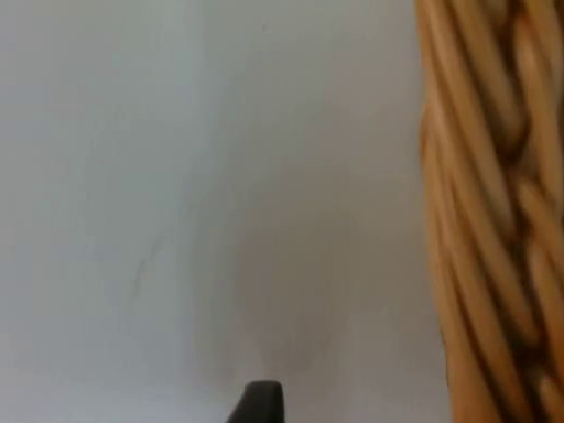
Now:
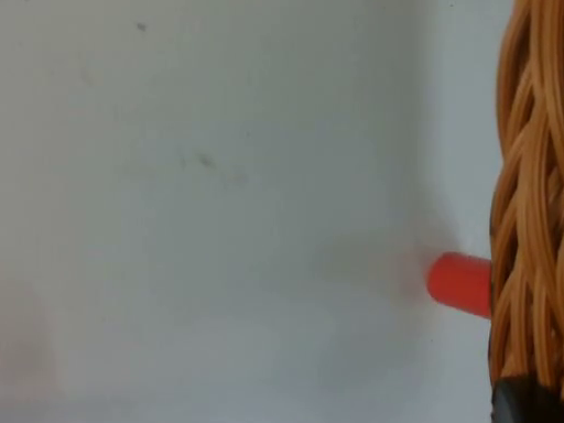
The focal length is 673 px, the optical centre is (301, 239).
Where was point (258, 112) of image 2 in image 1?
out of view
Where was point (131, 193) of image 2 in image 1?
out of view
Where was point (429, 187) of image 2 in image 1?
out of view
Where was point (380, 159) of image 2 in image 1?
out of view
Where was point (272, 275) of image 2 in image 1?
out of view
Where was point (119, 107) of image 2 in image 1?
out of view
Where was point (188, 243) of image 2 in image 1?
out of view
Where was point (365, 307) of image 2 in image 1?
out of view
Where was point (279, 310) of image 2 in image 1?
out of view
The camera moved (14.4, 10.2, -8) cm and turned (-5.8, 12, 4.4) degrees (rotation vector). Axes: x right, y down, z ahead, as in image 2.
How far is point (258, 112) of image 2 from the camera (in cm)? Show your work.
In image 1: out of view, so can't triangulate
Depth by eye ~ 30.5 cm
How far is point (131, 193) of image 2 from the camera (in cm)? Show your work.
In image 1: out of view, so can't triangulate
Depth by eye ~ 28.4 cm
